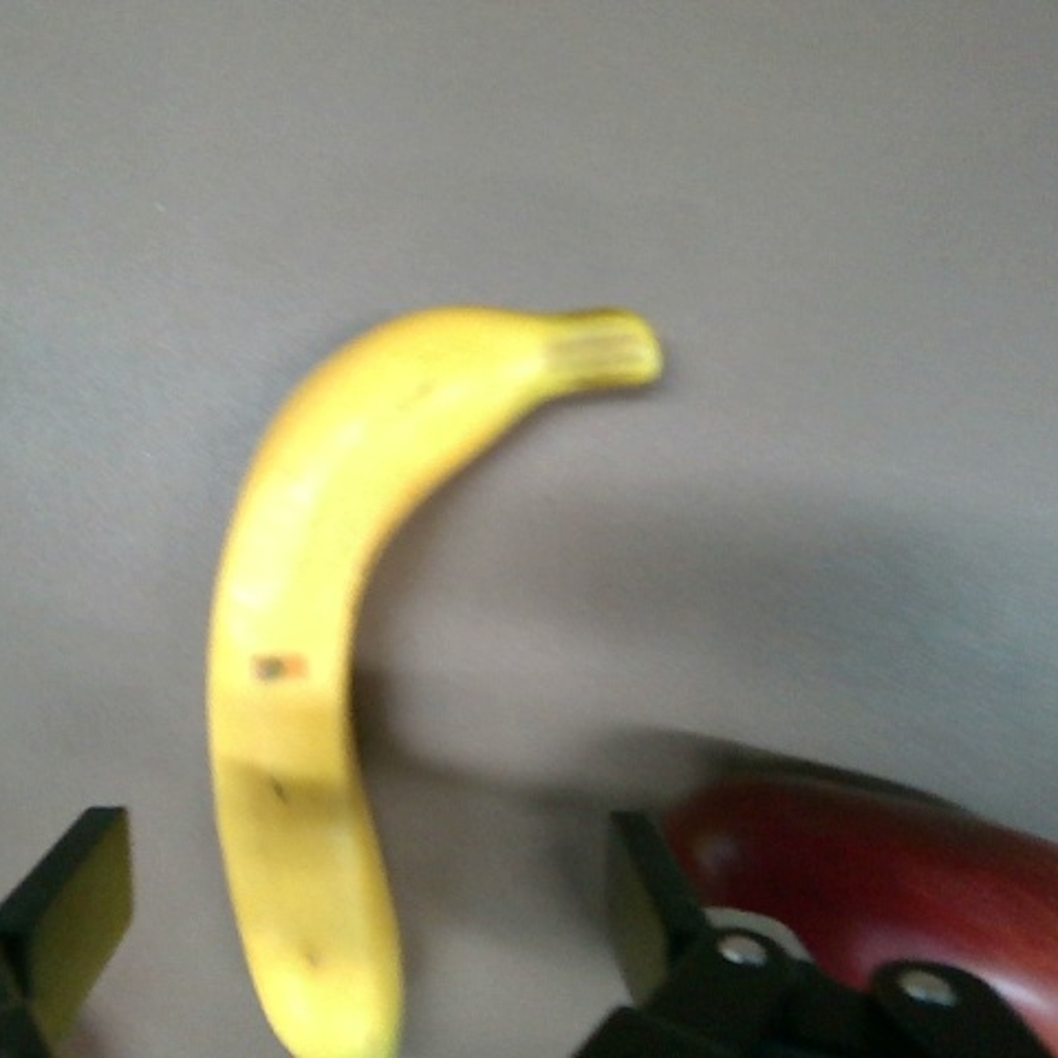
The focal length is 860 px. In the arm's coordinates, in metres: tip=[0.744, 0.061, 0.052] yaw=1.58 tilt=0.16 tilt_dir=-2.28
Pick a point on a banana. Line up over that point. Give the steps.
Banana: at (382, 424)
Spot straight below the gripper: (408, 782)
Offset right in the image ≈ 0.001 m
Offset up in the image ≈ 0.087 m
Image right, in the arm's axes = (cos(yaw), sin(yaw)) = (cos(1.58), sin(1.58)) = (-0.009, 1.000)
Image up, in the arm's axes = (-sin(yaw), cos(yaw)) = (-1.000, -0.009)
Move = offset right × image right + offset up × image up = 0.001 × (-0.009, 1.000) + 0.087 × (-1.000, -0.009) = (-0.087, 0.000) m
Target = tip + move = (0.744, 0.061) + (-0.087, 0.000) = (0.657, 0.061) m
Length of the move = √((-0.087)² + 0.000²) = 0.087 m
Lined up before the move (within 0.02 m)? 0.087 ≥ 0.02, so no
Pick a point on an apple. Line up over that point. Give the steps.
Apple: at (878, 876)
Spot straight below the gripper: (408, 782)
Offset right in the image ≈ 0.096 m
Offset up in the image ≈ -0.003 m
Image right, in the arm's axes = (cos(yaw), sin(yaw)) = (cos(1.58), sin(1.58)) = (-0.009, 1.000)
Image up, in the arm's axes = (-sin(yaw), cos(yaw)) = (-1.000, -0.009)
Move = offset right × image right + offset up × image up = 0.096 × (-0.009, 1.000) + (-0.003) × (-1.000, -0.009) = (0.002, 0.096) m
Target = tip + move = (0.744, 0.061) + (0.002, 0.096) = (0.746, 0.157) m
Length of the move = √(0.002² + 0.096²) = 0.096 m
Lined up before the move (within 0.02 m)? 0.096 ≥ 0.02, so no
